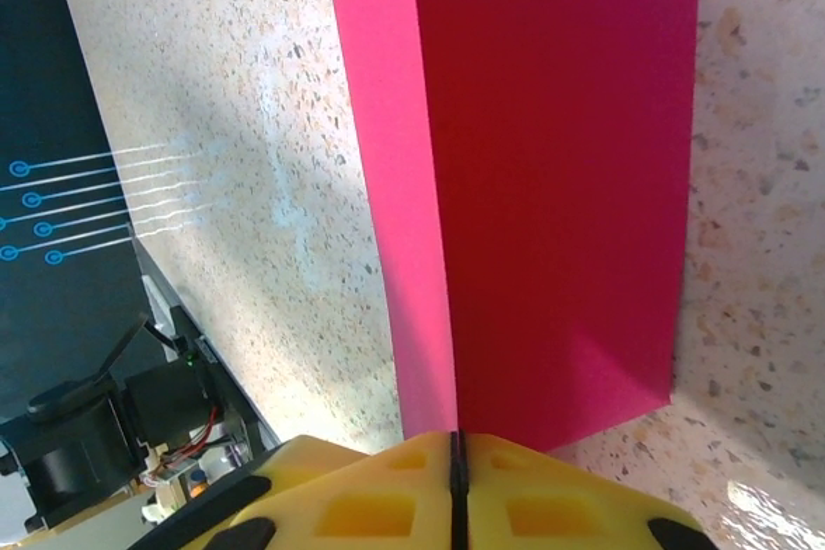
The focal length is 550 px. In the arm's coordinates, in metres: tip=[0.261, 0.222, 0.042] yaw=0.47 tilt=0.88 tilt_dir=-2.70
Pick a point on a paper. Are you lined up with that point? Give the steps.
Paper: at (560, 166)
Spot straight below the gripper: (595, 372)
Error right in the picture: about 0.005 m, after correcting for the viewing angle (in raw pixels, the point is left of the landing spot)
Error up in the picture: about 0.049 m
Picture right, in the arm's axes = (cos(yaw), sin(yaw)) = (cos(0.47), sin(0.47)) = (0.892, 0.453)
Picture up, in the arm's axes = (-sin(yaw), cos(yaw)) = (-0.453, 0.892)
Move = error right * picture right + error up * picture up = 0.005 * (0.892, 0.453) + 0.049 * (-0.453, 0.892) = (-0.018, 0.046) m
Target = tip + move = (0.261, 0.222) + (-0.018, 0.046) = (0.243, 0.268) m
Distance to move = sqrt((-0.018)^2 + 0.046^2) = 0.049 m
Lined up (within 0.02 m)? 0.049 >= 0.02, so no
